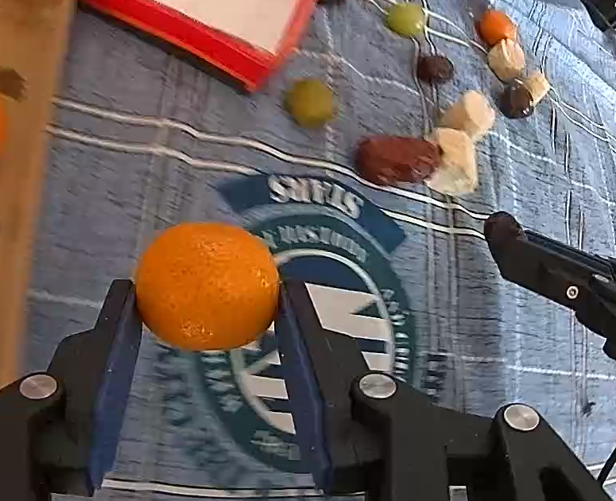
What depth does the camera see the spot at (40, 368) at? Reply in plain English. I'd estimate 6.3 inches.
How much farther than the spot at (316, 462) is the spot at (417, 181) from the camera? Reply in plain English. by 6.8 inches
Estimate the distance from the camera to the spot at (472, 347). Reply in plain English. It's about 10.3 inches away.
